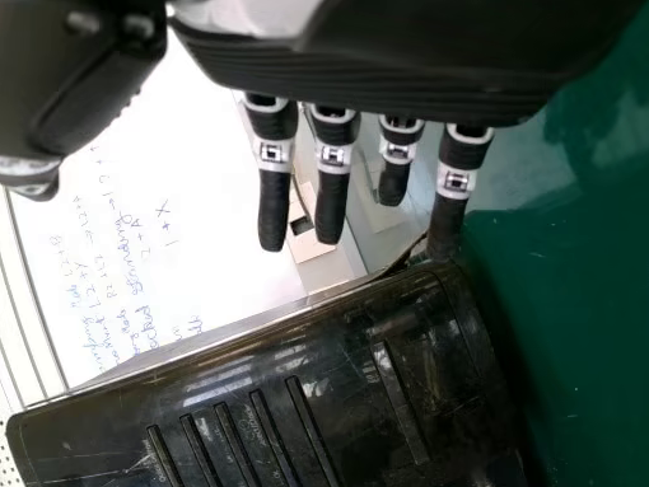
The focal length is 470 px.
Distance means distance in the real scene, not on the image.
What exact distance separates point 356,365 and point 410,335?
0.029 metres

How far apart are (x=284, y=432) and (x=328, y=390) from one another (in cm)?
2.8

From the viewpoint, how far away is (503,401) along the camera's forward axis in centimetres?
21.8

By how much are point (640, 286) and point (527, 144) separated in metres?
0.064

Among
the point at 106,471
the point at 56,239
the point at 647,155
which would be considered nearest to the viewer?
the point at 647,155

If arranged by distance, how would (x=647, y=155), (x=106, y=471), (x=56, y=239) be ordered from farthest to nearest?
(x=56, y=239)
(x=106, y=471)
(x=647, y=155)

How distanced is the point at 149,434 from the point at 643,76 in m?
0.234

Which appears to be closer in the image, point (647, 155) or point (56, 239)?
point (647, 155)

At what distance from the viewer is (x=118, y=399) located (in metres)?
0.210

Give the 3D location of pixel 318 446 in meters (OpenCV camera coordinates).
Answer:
(-0.004, 0.094, 0.210)

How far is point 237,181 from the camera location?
2.316 feet

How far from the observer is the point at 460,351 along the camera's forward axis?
0.726 feet

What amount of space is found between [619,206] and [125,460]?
0.750 ft

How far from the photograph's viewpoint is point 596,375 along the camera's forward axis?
0.529 ft

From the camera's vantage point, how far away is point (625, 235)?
124 millimetres

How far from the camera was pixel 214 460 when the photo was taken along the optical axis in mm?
206

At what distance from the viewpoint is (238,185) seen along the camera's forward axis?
70.6 cm

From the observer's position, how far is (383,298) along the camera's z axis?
228 mm

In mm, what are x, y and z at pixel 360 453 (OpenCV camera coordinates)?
(15, 99, 211)

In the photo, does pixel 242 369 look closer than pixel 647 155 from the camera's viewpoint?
No

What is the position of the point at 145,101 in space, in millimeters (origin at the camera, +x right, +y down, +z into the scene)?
(-285, -221, 708)

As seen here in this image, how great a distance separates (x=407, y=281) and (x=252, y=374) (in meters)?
0.087

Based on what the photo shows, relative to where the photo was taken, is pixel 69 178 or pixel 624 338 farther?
pixel 69 178
